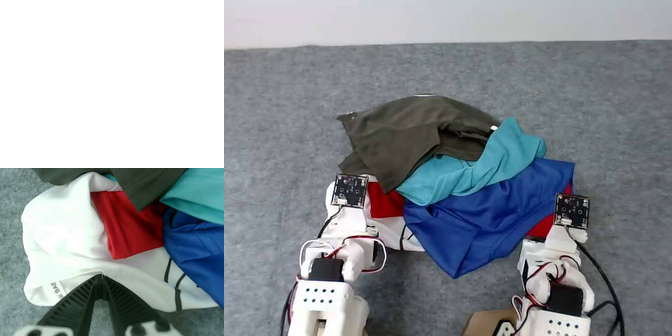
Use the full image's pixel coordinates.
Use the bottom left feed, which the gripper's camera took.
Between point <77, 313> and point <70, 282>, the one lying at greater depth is point <70, 282>.
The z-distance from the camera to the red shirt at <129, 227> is 13 cm.
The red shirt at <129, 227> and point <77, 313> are 8 cm apart.
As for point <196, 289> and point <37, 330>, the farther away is point <196, 289>.
